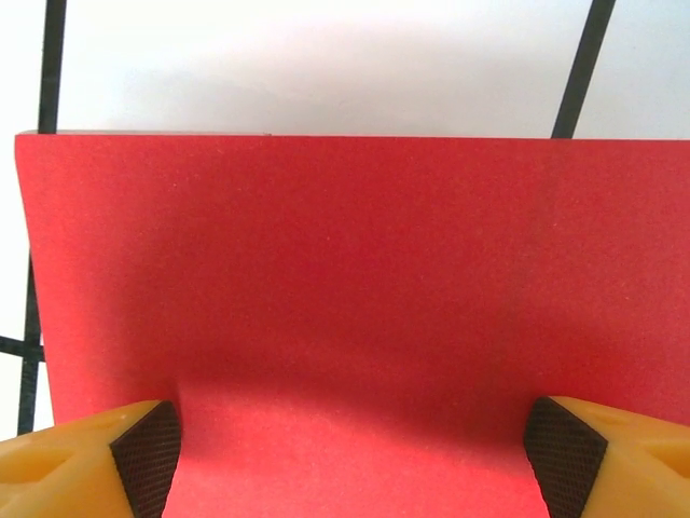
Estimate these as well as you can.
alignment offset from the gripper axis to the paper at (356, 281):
Right by 0 mm, up by 31 mm.
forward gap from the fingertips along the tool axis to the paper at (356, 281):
8 mm.
